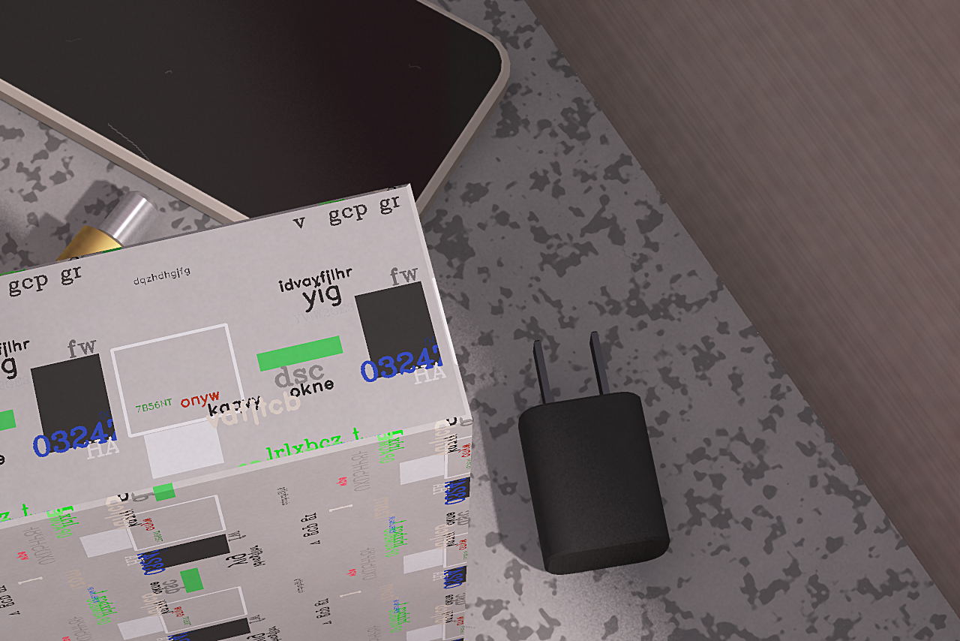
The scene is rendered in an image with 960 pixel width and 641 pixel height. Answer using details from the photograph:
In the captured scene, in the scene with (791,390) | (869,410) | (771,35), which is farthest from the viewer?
(791,390)

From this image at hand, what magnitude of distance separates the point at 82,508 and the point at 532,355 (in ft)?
0.673

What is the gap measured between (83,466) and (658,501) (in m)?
0.189

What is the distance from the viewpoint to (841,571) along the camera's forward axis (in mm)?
556

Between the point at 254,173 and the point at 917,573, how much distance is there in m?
0.172

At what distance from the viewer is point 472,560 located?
0.555 meters

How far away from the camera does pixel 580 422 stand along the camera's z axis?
21.60 inches

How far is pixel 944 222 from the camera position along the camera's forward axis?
451 millimetres

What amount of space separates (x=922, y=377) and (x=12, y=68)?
0.224m

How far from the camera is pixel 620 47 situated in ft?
1.840

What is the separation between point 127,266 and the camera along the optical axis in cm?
39.5

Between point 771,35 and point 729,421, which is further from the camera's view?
point 729,421

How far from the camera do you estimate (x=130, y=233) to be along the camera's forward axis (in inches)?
22.47

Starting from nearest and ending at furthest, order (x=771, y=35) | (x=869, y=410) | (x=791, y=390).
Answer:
(x=771, y=35), (x=869, y=410), (x=791, y=390)

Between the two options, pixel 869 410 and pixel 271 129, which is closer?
pixel 869 410

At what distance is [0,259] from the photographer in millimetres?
580

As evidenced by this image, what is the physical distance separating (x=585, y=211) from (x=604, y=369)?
1.77 inches

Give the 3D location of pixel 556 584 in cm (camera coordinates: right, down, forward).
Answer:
(1.6, 5.7, 55.3)

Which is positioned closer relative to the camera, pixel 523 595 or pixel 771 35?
pixel 771 35

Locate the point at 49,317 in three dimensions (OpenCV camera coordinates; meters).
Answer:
(-0.066, -0.001, 0.392)

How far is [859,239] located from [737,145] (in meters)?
0.044

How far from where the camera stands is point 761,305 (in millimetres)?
564

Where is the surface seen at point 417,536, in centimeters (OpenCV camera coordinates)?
(-1.1, 3.7, 43.6)
